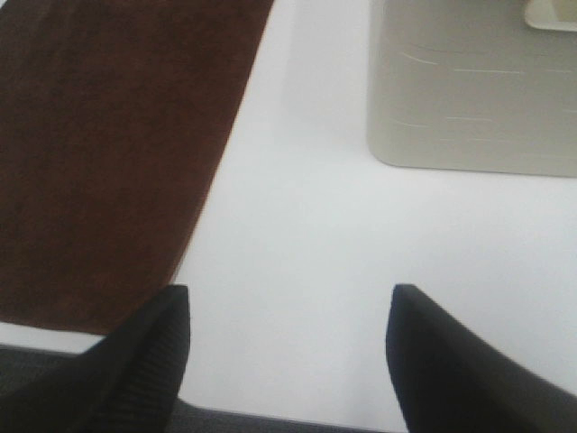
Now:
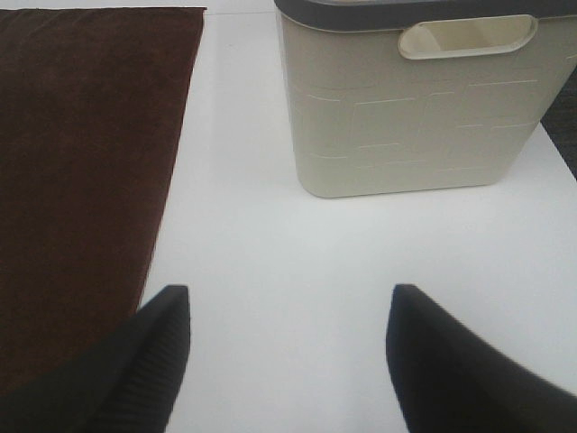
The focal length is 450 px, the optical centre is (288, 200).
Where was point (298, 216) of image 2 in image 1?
[362, 181]
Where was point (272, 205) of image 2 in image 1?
[336, 165]
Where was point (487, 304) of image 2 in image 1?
[553, 311]
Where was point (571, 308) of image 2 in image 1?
out of view
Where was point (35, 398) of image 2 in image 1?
on the gripper
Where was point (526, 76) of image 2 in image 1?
out of view
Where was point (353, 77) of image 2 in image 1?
[458, 39]
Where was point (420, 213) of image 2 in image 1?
[496, 199]
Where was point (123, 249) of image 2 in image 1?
[180, 186]
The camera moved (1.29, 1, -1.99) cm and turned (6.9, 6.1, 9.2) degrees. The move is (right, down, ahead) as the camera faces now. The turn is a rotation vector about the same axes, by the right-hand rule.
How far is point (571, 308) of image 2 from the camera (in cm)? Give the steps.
Same point in image 1: out of view, so can't triangulate
Depth ≈ 36.0 cm
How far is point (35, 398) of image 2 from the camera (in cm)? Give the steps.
Same point in image 1: it moves with the camera, so can't triangulate
Depth ≈ 6.8 cm
